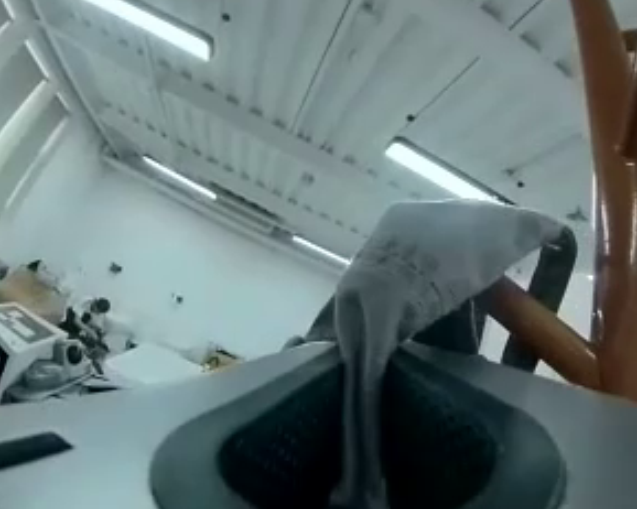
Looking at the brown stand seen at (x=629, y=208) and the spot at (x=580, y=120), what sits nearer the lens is the brown stand seen at (x=629, y=208).
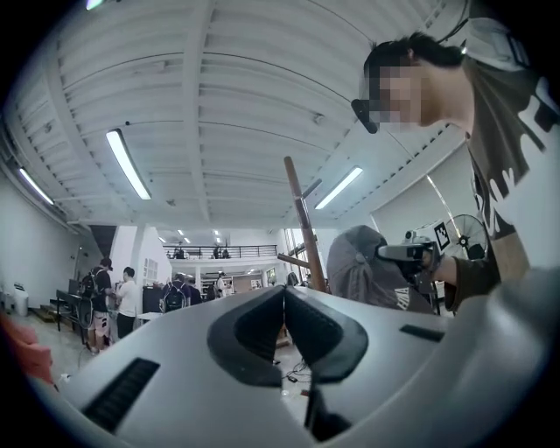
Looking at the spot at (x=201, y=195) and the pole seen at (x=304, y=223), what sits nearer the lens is the pole seen at (x=304, y=223).
